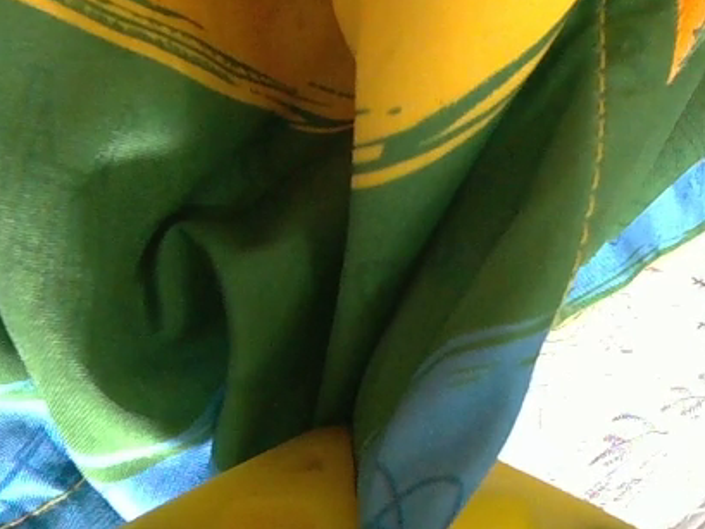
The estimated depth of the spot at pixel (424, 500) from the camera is 0.062 m.
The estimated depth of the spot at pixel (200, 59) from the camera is 0.079 m.
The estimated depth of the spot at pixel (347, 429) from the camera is 0.084 m.
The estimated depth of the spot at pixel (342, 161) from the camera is 0.093 m.
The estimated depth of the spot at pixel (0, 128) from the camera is 0.066 m.
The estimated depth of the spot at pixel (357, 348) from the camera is 0.076 m.
